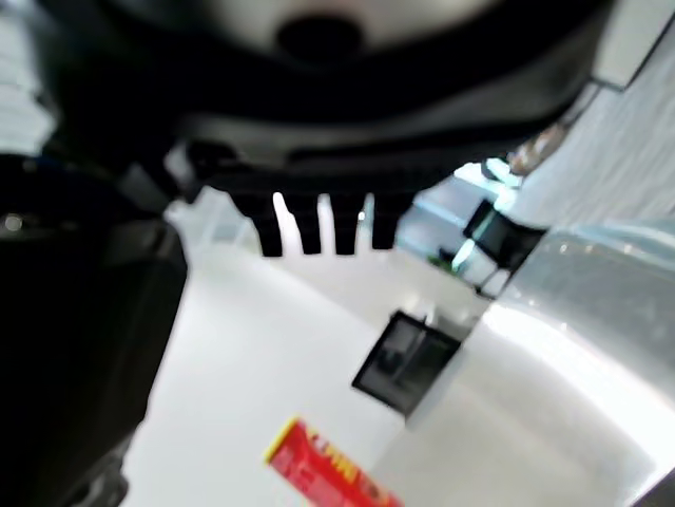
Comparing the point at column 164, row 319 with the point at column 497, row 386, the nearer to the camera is the point at column 164, row 319.
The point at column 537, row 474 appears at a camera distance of 29.5 centimetres.
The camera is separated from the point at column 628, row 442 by 21.7 centimetres.
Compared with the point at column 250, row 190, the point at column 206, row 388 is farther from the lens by 120.2 centimetres.
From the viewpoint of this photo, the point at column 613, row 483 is 20.9 centimetres away.
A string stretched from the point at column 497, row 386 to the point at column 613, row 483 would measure 29.3 centimetres.
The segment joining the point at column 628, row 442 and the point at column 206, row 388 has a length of 134.2 centimetres.
